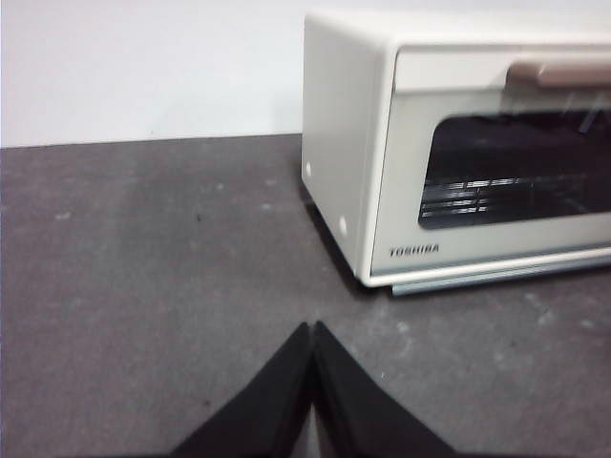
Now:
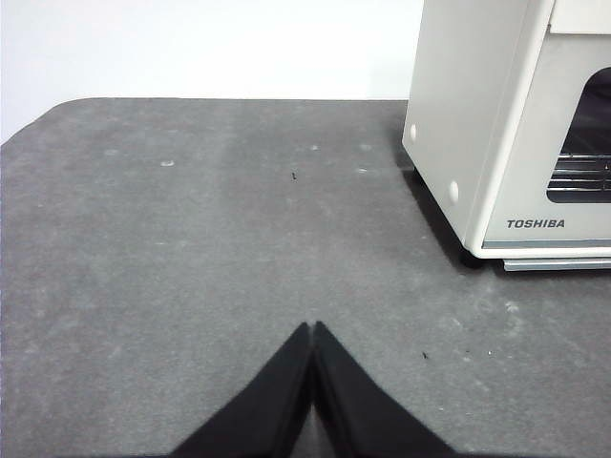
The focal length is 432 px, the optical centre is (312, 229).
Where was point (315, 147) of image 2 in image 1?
[221, 186]
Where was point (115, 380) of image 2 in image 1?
out of view
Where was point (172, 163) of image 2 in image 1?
[67, 215]
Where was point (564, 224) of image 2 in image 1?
[439, 248]
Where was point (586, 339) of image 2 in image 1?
[467, 350]
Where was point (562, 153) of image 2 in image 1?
[427, 185]
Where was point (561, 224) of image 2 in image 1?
[436, 248]
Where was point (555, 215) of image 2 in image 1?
[429, 240]
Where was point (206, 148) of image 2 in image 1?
[106, 196]
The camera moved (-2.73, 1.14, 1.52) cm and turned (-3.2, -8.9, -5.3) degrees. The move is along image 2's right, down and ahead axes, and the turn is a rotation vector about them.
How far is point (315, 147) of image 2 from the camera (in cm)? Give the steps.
In image 1: (221, 186)
Lens distortion: small
With the camera's turn undone = (221, 186) rotated by (3.2, 8.9, 5.3) degrees = (294, 157)
Parallax in x = 294 - 315 = -21 px
Pixels from centre = 294 - 312 = -18 px
Depth = (focal length * move right - pixels from centre * move ahead) / parallax = (432 * (-2.73) - (-18) * 1.52) / (-21) = (-1179.36 - (-27.36)) / (-21) = -1152 / (-21) = 54.9 cm
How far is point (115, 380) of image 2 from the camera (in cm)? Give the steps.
In image 1: out of view, so can't triangulate
Depth: about 24.8 cm
